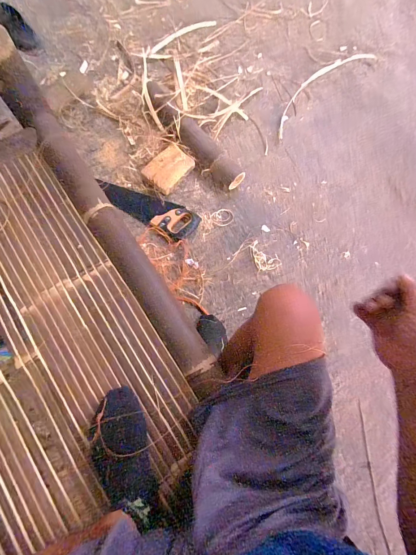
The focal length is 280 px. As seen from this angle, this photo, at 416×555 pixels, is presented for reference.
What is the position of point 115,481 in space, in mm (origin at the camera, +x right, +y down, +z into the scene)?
(-152, 338, 461)

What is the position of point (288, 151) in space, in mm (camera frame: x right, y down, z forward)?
(307, -481, 1061)

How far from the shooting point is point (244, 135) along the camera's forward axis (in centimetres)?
107.7

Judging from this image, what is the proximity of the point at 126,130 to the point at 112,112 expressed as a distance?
115 millimetres

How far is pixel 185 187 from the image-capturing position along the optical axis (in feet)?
3.27

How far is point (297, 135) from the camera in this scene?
1.09m

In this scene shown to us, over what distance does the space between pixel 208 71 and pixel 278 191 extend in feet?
1.86

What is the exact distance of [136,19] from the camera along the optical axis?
1.15 m

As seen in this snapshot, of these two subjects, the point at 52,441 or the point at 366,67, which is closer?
the point at 52,441

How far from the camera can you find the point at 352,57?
1168mm

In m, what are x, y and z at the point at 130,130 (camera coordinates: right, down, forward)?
(-0.284, -0.535, 1.015)

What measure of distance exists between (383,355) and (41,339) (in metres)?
0.58

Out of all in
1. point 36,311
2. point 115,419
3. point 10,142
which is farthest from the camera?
point 10,142

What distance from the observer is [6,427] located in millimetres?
485

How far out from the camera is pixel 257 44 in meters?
1.15

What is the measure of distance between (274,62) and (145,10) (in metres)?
0.59

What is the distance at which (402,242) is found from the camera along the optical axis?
1025 millimetres

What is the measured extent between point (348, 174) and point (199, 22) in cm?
88.9

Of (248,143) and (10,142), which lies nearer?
(10,142)

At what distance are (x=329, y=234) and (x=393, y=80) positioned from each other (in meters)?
0.79

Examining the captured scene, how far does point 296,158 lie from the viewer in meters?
1.06

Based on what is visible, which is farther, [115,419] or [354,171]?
[354,171]

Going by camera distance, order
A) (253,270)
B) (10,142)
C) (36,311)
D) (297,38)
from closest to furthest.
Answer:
(36,311), (10,142), (253,270), (297,38)
